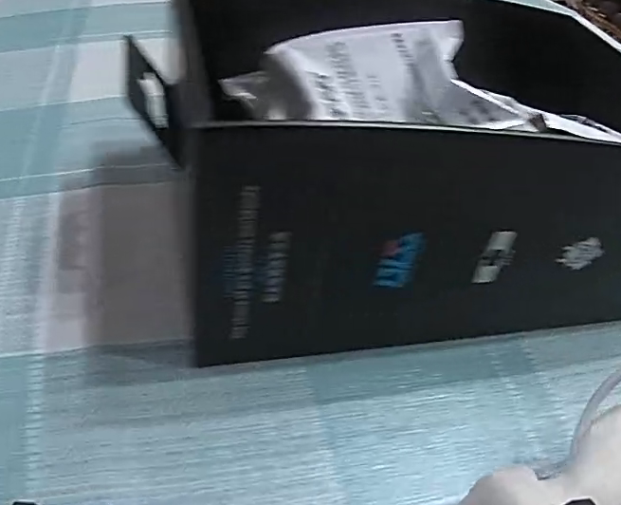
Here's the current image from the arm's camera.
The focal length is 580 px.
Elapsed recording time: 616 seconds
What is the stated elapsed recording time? 616 seconds
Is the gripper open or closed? It cannot be determined from this view.
please estimate depth for the black box at pixel (450, 219)
Measure in centimeters. roughly 13.9 cm
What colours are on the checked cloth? Light blue-green and white.
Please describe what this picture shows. An open black box with printed logos on its side and a crumpled, printed white or silver packet inside stands on a checked cloth, with a pale object at the lower right corner.
In terms of distance from the camera, does the surface at (467, 344) exceed the surface at (465, 216)? True or false? true
Okay, the surface at (217, 228) versus the surface at (119, 347): which one's closer to the camera? the surface at (217, 228)
